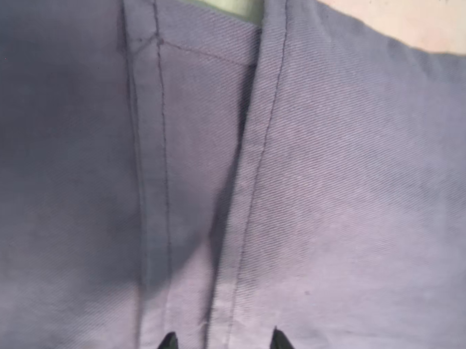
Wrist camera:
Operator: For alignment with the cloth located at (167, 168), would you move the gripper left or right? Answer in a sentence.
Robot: Measured against the claw, the cloth located at (167, 168) lies left.
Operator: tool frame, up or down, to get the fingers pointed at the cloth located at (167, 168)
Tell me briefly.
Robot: You'd move up.
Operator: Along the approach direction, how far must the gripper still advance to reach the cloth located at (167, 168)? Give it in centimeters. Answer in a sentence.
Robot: Along where the gripper points, the separation between its tips and the cloth located at (167, 168) is 6.3 centimeters.
